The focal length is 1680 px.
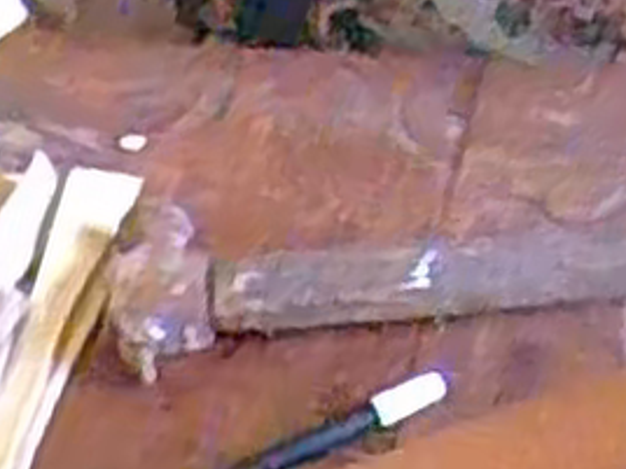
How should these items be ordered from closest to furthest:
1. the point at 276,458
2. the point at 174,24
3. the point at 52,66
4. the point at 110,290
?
the point at 276,458, the point at 110,290, the point at 52,66, the point at 174,24

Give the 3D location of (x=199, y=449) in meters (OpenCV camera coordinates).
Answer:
(-0.034, 0.065, 0.517)

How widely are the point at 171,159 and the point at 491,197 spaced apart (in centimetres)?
11.8

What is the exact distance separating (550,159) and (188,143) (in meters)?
0.135

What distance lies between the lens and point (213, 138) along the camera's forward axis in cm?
63.9

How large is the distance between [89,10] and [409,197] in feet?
0.853

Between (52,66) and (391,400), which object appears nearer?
(391,400)

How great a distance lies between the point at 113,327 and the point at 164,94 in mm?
143

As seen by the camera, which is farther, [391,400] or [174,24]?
[174,24]

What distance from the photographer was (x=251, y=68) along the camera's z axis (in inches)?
26.58

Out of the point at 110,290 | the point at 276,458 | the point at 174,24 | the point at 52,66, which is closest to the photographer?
the point at 276,458

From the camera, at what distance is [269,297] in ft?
1.784

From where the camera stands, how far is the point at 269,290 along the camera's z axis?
0.544 m

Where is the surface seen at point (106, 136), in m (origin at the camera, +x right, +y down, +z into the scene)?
(-0.077, -0.037, 0.658)

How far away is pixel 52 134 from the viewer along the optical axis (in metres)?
0.653

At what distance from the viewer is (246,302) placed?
1.783 feet

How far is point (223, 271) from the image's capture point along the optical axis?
54.8 centimetres

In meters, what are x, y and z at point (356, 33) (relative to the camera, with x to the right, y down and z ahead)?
(0.019, -0.086, 0.733)

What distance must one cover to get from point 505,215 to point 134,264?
129 mm

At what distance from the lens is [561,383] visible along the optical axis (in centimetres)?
52.2

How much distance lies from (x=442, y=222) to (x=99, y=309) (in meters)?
0.120

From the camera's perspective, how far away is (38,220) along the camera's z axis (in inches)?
23.51
